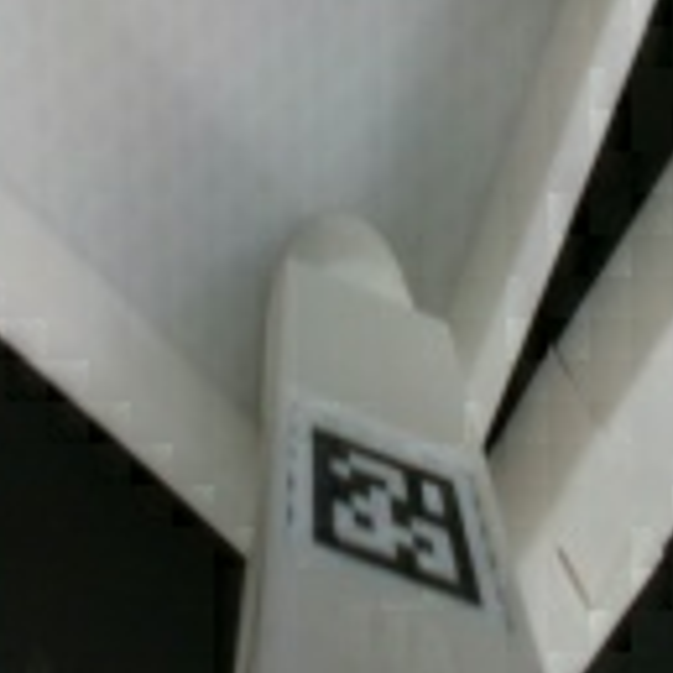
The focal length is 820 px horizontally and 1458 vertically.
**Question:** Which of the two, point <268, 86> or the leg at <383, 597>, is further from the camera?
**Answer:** Point <268, 86>

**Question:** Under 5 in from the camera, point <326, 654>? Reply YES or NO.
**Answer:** YES

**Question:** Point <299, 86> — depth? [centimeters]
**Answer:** Around 17.5 cm

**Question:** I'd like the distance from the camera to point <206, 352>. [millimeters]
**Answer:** Around 183 mm

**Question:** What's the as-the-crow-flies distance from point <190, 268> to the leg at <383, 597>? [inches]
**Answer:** Around 3.9 in

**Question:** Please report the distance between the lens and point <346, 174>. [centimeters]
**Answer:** Around 17.9 cm

